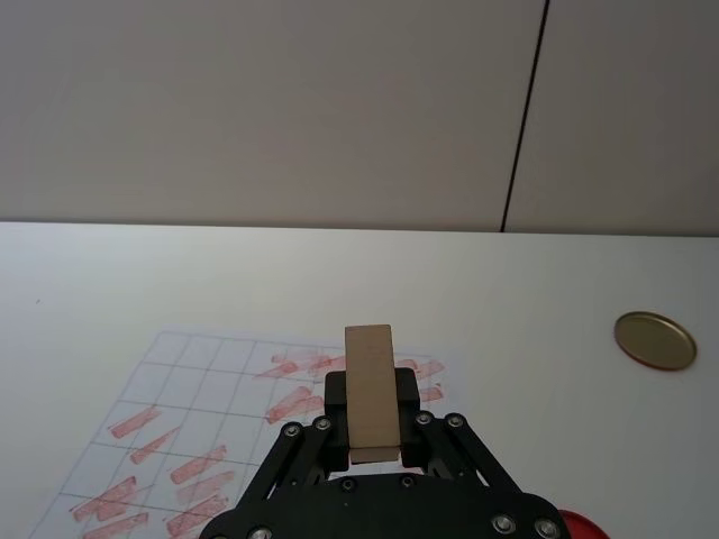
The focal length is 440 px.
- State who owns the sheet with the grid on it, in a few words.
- Can't tell from the photo
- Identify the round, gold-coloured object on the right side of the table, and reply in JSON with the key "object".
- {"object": "metal lid"}
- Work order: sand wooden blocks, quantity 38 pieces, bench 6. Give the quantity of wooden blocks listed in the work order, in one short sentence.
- The work order lists 38 pieces.
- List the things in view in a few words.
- Gripper, wooden block, marked grid paper, round gold lid, red object, white table
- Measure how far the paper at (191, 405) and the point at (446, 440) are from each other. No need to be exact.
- 293 mm
